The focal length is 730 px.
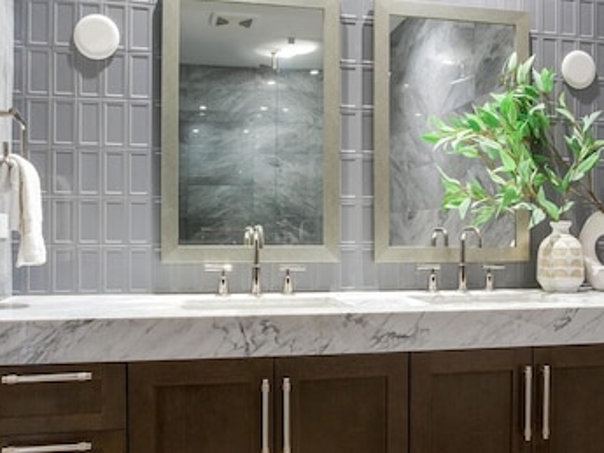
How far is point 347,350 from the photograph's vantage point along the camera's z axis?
6.69 ft

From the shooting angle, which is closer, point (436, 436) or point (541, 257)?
point (436, 436)

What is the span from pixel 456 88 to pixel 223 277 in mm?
1143

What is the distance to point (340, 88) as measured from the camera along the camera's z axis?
2710 mm

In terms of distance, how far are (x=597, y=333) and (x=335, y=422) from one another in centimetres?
85

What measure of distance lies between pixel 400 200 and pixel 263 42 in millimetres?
763

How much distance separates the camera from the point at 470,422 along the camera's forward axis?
6.99 feet

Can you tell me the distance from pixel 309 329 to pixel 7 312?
0.79 meters

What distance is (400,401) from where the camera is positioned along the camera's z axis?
2.08 m

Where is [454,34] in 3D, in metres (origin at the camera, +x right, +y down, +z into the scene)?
(0.59, -0.75, 2.79)

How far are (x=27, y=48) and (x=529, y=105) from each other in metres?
1.82

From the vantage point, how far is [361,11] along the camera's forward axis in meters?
2.74

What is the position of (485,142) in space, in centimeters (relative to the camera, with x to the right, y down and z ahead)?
(70, -32, 274)

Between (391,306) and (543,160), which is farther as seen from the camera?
(543,160)

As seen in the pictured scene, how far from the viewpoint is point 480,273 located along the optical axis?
2.82m

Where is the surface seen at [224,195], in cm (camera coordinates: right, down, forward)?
(-27, -11, 262)

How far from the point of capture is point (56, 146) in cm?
256

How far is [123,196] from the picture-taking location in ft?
8.50

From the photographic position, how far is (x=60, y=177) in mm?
2560

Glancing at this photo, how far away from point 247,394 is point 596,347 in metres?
1.06

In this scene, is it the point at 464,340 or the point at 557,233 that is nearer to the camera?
the point at 464,340
